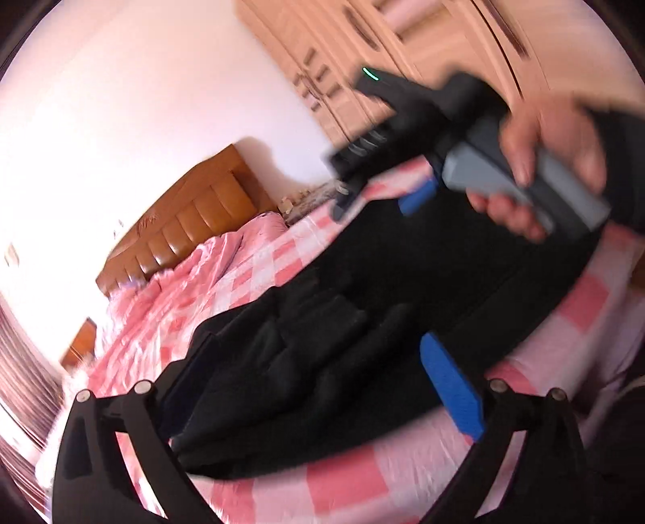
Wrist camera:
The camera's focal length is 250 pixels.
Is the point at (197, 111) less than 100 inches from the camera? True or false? true
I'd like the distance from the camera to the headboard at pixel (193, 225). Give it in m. approx. 1.617 meters
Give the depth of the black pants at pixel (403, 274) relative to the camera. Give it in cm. approx. 25.5 centimeters
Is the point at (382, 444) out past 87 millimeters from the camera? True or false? true
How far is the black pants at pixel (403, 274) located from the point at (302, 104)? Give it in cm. approx. 184.1 centimeters
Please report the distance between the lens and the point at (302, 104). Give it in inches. approx. 63.0 inches
